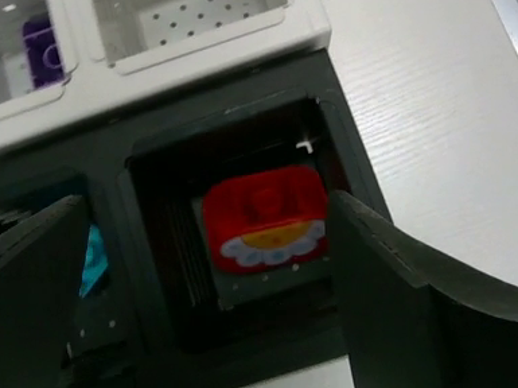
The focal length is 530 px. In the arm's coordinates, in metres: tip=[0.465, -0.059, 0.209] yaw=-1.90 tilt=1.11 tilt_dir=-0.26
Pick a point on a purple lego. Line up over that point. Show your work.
Purple lego: pixel (38, 34)
Where the gripper would land: (242, 225)
Offset right in the image ≈ -0.109 m
Offset up in the image ≈ 0.103 m
Image right, in the arm's axes = (cos(yaw), sin(yaw)) = (cos(-1.90), sin(-1.90)) = (-0.323, -0.946)
Image up, in the arm's axes = (-sin(yaw), cos(yaw)) = (0.946, -0.323)
Move = offset right · image right + offset up · image up = -0.109 · (-0.323, -0.946) + 0.103 · (0.946, -0.323) = (0.133, 0.070) m
New position = tip + move = (0.465, -0.059) + (0.133, 0.070) = (0.598, 0.011) m
Length of the move = √(0.133² + 0.070²) = 0.150 m
Lined up before the move (within 0.02 m)? 0.150 ≥ 0.02, so no
